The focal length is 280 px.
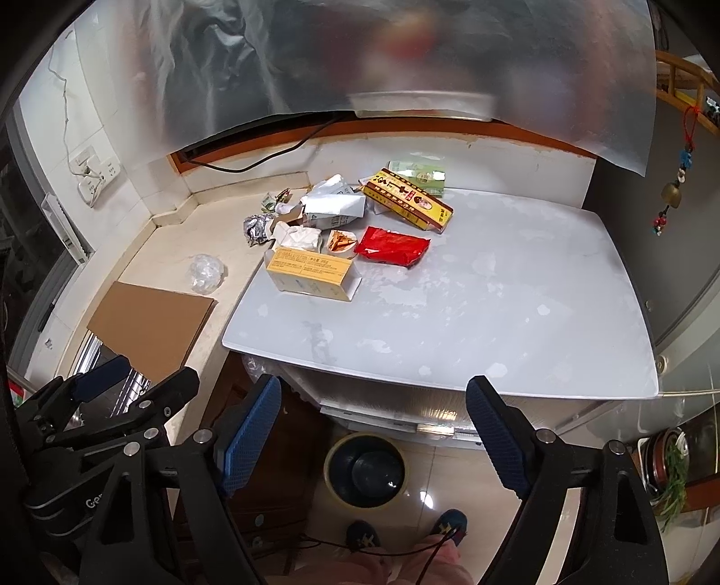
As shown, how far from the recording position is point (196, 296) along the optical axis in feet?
1.451

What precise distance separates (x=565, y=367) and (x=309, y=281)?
1.222ft

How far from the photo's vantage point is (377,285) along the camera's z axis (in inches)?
16.01

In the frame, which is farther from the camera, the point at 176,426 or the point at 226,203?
the point at 226,203

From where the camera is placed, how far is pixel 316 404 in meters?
0.660

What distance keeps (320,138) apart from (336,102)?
0.117 metres

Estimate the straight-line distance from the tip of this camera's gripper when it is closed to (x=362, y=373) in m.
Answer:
0.206

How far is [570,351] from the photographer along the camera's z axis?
0.300 meters

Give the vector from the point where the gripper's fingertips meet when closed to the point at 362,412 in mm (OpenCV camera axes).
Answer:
(-22, 214, 492)

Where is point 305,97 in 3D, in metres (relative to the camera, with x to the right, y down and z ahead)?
(-0.123, -0.392, 0.394)

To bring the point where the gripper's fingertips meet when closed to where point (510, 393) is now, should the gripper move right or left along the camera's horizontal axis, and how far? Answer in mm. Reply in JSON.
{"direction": "right", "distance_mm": 165}

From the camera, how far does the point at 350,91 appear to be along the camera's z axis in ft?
1.248

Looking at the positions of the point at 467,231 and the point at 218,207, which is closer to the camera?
the point at 467,231

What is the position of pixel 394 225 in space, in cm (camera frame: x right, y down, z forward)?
(4.2, -14.9, 48.3)

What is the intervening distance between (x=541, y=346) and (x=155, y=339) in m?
0.630

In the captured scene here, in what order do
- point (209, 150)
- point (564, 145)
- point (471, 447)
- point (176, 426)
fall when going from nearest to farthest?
point (176, 426) → point (564, 145) → point (209, 150) → point (471, 447)

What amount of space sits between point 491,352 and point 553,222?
1.094 ft

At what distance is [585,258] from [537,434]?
0.472 meters

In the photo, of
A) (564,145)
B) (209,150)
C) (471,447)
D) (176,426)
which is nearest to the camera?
(176,426)

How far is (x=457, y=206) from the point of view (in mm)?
499

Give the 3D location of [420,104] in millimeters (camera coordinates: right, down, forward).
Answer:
(86, -355, 381)

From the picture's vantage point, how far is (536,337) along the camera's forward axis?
0.321m

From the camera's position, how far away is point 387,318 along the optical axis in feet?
1.218

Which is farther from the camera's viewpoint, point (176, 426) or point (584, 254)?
point (584, 254)

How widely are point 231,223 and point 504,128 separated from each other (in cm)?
63.5

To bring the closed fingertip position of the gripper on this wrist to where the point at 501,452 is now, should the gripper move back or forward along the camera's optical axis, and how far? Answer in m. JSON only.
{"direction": "back", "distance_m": 0.048}

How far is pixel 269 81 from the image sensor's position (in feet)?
1.182
